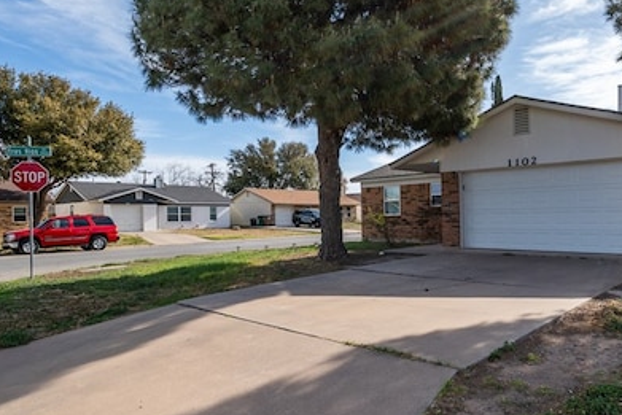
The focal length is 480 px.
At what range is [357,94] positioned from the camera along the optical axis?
9.26 meters

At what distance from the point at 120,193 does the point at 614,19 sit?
3654 cm

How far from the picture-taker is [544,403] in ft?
10.6

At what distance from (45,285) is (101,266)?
5082 millimetres

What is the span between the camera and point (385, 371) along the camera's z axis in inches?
158

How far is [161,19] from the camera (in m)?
9.42

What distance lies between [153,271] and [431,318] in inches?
325

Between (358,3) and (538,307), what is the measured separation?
6.45 m

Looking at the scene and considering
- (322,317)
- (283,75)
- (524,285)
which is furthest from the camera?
(283,75)

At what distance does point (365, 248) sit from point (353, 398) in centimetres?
1150

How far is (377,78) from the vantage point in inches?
343

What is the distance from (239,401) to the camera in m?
3.75

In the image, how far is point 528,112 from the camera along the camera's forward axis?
11.3 m

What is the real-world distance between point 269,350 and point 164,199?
37.6m

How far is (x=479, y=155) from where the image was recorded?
1243 cm

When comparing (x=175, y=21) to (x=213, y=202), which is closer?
(x=175, y=21)

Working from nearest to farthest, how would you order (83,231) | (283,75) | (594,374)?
(594,374) < (283,75) < (83,231)

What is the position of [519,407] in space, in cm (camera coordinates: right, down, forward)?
(146, 140, 318)

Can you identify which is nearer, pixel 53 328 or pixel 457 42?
pixel 53 328

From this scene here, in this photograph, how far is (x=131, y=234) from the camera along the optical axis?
34.9 meters

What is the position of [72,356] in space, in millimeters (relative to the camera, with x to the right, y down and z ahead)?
(-2442, 1565, 5385)

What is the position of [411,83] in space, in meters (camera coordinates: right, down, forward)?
(1.83, -2.23, 8.52)

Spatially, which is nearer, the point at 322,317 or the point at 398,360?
the point at 398,360
